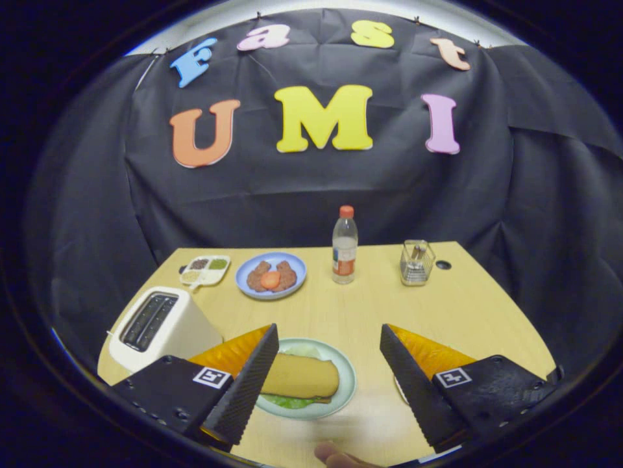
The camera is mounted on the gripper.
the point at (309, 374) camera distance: 28.0 cm
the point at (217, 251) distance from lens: 75.9 cm
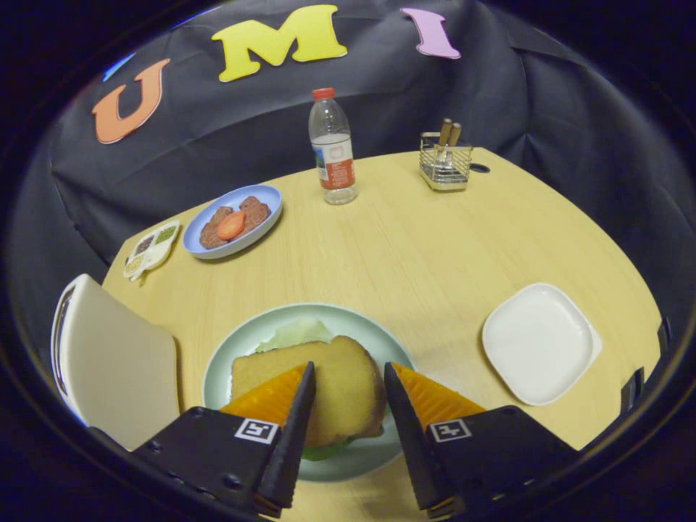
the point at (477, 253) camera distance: 28.0 cm
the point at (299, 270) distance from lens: 30.6 cm
